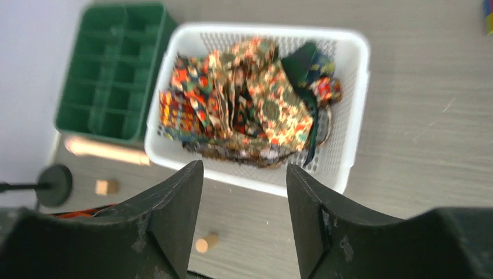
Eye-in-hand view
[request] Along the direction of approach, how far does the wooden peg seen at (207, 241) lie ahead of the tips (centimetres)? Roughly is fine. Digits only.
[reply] 7
